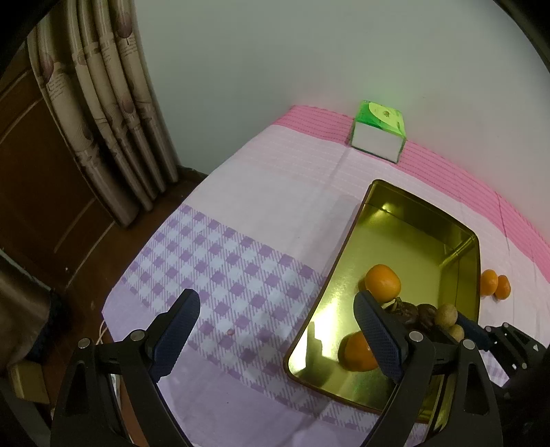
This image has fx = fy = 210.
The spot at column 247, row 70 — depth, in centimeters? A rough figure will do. I'd estimate 44 cm.
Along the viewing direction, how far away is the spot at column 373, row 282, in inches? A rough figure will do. The depth is 7 in.
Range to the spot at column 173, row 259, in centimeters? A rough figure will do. Around 23 cm.
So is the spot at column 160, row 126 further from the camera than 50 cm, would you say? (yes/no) Yes.
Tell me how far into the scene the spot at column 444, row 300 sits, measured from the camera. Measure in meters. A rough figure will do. 0.19 m or so.
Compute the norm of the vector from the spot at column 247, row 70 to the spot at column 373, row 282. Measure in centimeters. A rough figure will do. The distance is about 57 cm.
